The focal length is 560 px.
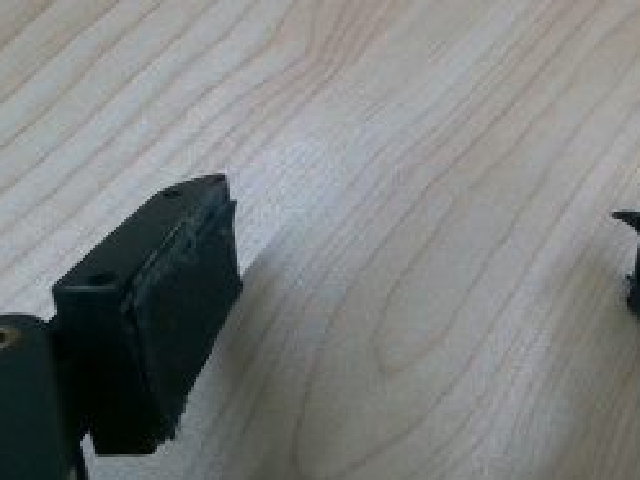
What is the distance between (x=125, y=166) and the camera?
122 mm

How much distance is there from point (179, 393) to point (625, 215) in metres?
0.083

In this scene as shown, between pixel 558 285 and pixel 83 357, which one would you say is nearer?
pixel 83 357

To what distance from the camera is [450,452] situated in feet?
0.303

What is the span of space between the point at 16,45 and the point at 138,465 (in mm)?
99

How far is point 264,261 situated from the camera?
0.360 feet

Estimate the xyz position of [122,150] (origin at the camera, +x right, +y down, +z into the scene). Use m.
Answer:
(-0.041, -0.019, 0.123)

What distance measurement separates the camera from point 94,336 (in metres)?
0.068

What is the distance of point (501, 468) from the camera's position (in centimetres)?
9.0

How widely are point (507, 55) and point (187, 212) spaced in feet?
0.268

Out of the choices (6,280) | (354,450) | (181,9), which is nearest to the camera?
(354,450)

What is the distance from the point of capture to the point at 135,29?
0.445 feet

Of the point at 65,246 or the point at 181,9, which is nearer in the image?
the point at 65,246

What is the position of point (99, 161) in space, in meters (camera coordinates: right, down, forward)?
(-0.045, -0.016, 0.123)

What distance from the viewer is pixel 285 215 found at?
113 mm

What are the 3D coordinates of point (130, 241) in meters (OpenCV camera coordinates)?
(-0.024, 0.000, 0.076)

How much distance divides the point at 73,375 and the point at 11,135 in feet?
0.260

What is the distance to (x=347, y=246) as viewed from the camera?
10.9 cm

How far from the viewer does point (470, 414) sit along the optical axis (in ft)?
0.309

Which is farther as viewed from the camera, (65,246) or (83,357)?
(65,246)

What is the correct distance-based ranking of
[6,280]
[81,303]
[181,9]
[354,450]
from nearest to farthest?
[81,303] < [354,450] < [6,280] < [181,9]

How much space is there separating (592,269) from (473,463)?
4.2cm

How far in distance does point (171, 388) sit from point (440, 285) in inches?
2.02
